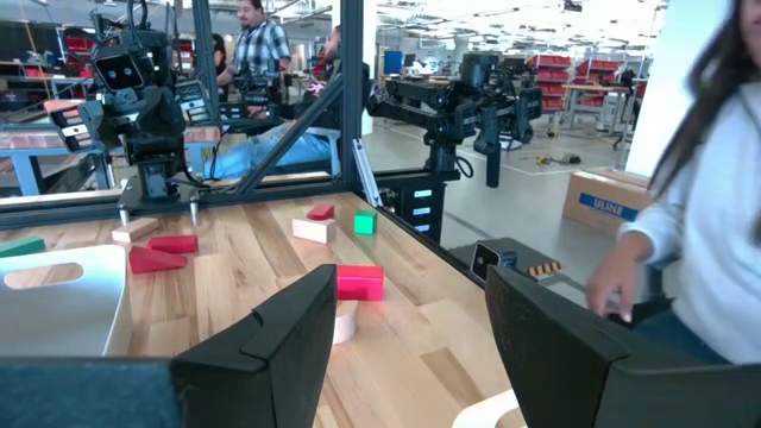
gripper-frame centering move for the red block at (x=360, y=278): Left 0.037 m, down 0.161 m.
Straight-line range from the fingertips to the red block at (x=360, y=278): 0.337 m.
